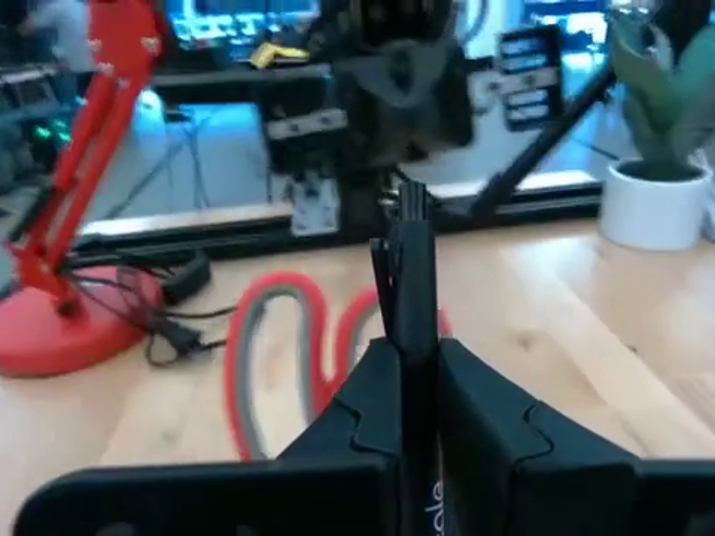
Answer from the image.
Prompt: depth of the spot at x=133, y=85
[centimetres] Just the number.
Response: 30

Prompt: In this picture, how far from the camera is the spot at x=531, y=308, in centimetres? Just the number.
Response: 41

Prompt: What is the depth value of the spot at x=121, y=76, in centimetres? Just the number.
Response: 30

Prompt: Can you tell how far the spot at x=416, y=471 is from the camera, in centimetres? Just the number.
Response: 9

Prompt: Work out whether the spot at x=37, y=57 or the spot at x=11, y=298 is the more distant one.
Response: spot at x=37, y=57

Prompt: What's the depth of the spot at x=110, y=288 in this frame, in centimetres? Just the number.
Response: 44

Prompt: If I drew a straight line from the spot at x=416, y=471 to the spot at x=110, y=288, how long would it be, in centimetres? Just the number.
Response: 42

